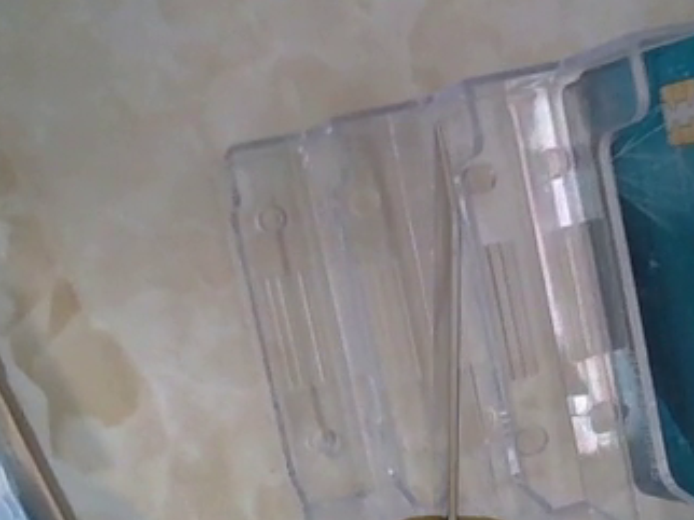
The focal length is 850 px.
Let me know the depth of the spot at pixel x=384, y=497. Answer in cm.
23.9
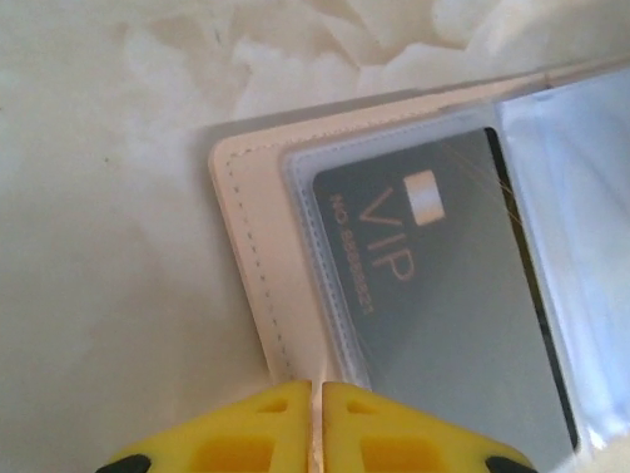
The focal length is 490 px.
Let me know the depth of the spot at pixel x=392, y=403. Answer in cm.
8.0
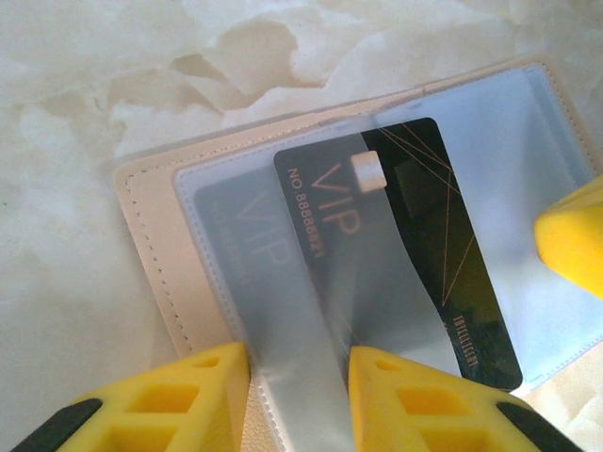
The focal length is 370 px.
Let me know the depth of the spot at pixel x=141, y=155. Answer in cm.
10.1
